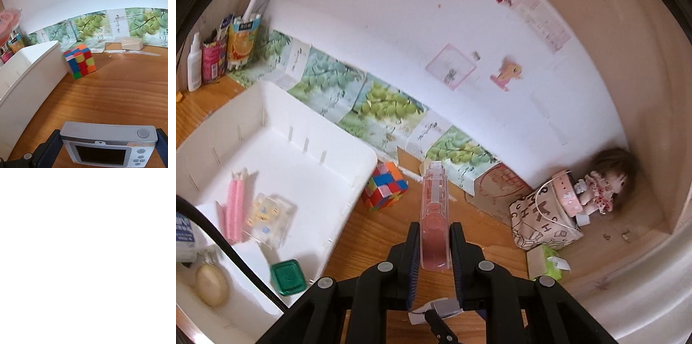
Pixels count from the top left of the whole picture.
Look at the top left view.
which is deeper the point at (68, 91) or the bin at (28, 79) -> The point at (68, 91)
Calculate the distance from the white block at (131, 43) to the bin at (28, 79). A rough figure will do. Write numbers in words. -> Two hundred fifty-seven millimetres
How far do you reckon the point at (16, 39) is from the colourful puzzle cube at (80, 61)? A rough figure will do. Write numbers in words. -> Five hundred two millimetres
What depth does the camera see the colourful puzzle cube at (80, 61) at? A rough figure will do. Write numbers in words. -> Two hundred fifty-two millimetres
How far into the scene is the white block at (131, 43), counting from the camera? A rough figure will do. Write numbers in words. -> Two hundred eighty-six millimetres
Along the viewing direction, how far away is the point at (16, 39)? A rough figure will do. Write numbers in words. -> Five hundred forty-four millimetres
